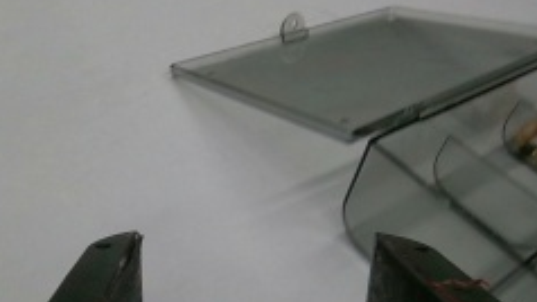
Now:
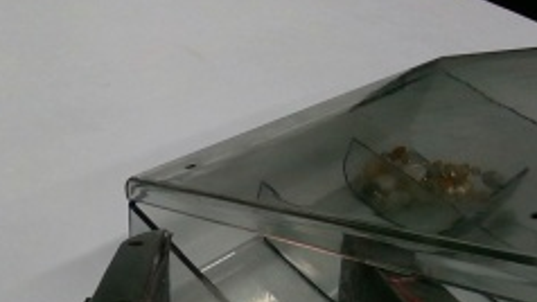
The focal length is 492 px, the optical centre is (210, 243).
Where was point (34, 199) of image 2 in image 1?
[228, 144]
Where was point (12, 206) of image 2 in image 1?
[210, 149]
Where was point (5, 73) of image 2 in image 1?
[171, 30]
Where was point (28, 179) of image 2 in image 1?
[218, 126]
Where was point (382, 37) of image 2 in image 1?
[508, 5]
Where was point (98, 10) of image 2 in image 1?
out of view
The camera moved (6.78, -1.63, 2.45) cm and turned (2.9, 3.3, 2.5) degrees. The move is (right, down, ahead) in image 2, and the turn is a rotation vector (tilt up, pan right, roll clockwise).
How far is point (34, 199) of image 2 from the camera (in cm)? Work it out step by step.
In image 1: (228, 144)
Lens distortion: small
Corrected for the turn = (228, 144) rotated by (-2.9, -3.3, -2.5) degrees = (196, 170)
Disparity in x = 196 - 34 = 162 px
Pixels from centre = 196 - 210 = -14 px
Depth = (focal length * move right - pixels from centre * move ahead) / disparity = (492 * 6.78 - (-14) * 2.45) / 162 = (3335.76 - (-34.3)) / 162 = 3370.06 / 162 = 20.8 cm
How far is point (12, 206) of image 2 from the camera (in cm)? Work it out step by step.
In image 1: (210, 149)
Lens distortion: small
Corrected for the turn = (210, 149) rotated by (-2.9, -3.3, -2.5) degrees = (178, 175)
Disparity in x = 178 - 12 = 166 px
Pixels from centre = 178 - 210 = -32 px
Depth = (focal length * move right - pixels from centre * move ahead) / disparity = (492 * 6.78 - (-32) * 2.45) / 166 = (3335.76 - (-78.4)) / 166 = 3414.16 / 166 = 20.6 cm
